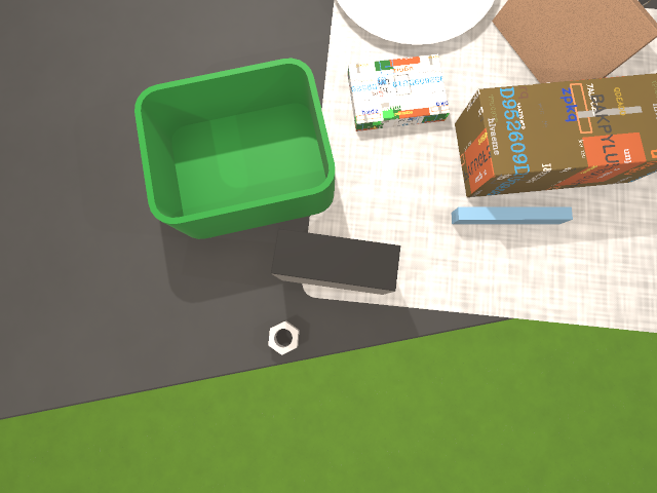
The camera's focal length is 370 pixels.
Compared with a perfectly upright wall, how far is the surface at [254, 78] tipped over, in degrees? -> 0
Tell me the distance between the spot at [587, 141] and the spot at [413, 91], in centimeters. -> 19.9
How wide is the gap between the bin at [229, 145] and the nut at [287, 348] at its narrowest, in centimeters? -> 11.8
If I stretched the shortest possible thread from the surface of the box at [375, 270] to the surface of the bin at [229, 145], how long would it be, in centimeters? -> 2.9
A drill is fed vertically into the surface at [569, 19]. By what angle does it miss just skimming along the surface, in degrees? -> 19
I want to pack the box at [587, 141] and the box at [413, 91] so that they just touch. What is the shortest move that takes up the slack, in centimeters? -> 1.3
